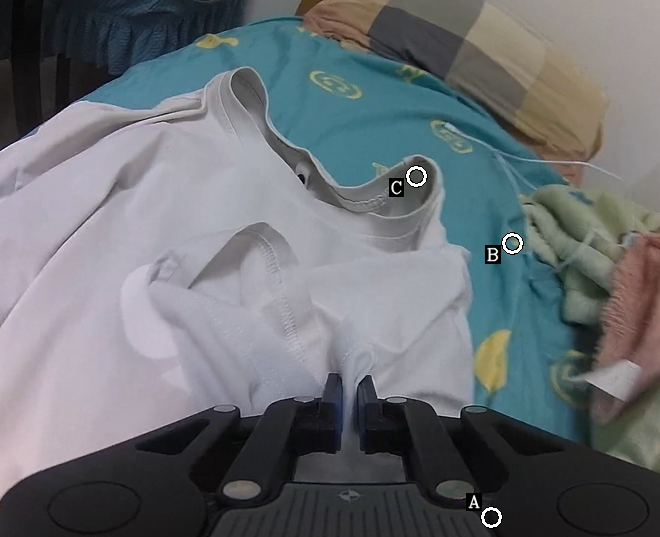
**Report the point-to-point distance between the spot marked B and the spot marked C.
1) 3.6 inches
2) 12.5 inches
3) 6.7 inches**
3) 6.7 inches

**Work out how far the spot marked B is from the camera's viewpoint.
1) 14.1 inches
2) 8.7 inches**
1) 14.1 inches

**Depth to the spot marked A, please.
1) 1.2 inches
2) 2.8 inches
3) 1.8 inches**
3) 1.8 inches

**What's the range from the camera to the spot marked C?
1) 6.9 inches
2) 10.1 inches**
2) 10.1 inches

